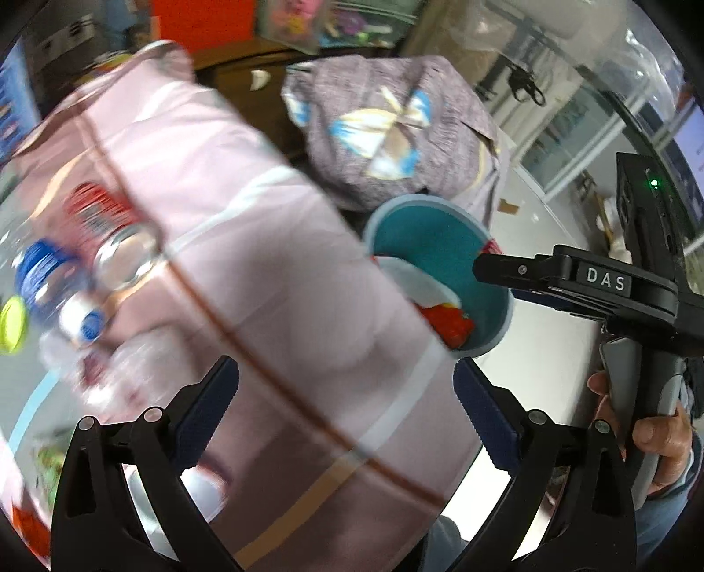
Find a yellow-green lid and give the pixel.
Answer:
(11, 324)

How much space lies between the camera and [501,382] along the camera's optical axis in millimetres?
756

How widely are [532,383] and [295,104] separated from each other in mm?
1111

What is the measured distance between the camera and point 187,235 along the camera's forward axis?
0.617 ft

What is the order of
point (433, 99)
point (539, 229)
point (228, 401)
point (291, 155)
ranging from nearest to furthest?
point (228, 401)
point (433, 99)
point (291, 155)
point (539, 229)

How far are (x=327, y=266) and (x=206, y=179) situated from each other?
135 mm

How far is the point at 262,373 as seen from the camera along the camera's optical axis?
0.166 m

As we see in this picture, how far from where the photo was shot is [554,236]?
1.200 meters

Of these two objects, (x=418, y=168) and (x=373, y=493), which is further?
(x=418, y=168)

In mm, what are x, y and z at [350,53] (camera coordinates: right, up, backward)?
(13, 514, -434)

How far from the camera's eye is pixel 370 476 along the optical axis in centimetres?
15.3

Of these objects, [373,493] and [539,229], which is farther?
[539,229]

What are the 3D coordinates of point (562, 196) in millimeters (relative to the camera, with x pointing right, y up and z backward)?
(1697, 695, -1497)

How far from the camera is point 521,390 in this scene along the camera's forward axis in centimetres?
76.2

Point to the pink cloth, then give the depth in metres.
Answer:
(285, 286), 0.190 metres

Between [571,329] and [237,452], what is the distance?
1.427 metres

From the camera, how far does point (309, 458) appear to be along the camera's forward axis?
0.151 m

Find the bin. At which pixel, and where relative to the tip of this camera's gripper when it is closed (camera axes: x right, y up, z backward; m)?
[422, 229], offset (0.124, 0.123, -0.279)

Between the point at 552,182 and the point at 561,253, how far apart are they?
173.1 centimetres

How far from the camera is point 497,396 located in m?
0.076
